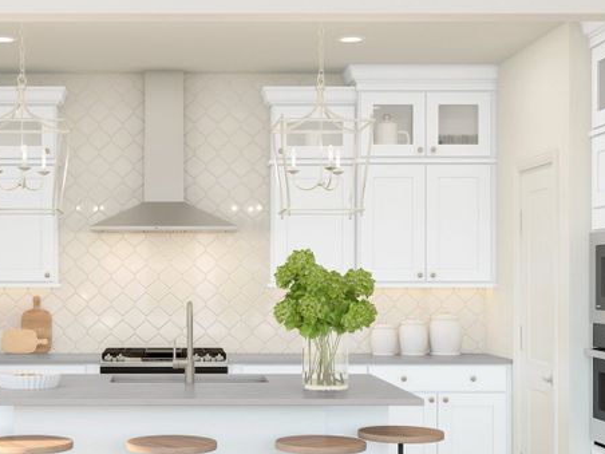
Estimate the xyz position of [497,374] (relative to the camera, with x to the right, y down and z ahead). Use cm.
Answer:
(120, 92, 644)

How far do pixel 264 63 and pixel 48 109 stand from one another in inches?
57.1

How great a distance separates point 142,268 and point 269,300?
90 cm

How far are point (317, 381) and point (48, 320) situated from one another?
2.71 meters

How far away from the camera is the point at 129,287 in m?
6.82

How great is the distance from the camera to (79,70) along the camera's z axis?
265 inches

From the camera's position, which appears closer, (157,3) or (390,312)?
(157,3)

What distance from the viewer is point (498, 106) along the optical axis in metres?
6.80

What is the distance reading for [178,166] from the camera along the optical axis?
6643 mm

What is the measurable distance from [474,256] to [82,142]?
2.73 m

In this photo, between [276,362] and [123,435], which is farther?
[276,362]

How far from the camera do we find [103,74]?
686 centimetres

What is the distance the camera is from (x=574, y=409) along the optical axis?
553cm

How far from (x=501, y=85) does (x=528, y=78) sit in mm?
467

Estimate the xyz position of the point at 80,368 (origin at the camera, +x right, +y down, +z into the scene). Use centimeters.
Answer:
(-138, 88, 615)

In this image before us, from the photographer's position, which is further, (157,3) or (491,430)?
(491,430)

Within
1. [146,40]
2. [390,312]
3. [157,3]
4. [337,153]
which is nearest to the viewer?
[157,3]

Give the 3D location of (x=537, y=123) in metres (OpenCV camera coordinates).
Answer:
(1.35, -0.59, 6.15)

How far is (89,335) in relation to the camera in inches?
267

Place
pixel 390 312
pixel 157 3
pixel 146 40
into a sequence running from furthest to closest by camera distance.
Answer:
pixel 390 312, pixel 146 40, pixel 157 3

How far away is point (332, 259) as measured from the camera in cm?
670

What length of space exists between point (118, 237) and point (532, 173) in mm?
2705

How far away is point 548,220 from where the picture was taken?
5.97 m
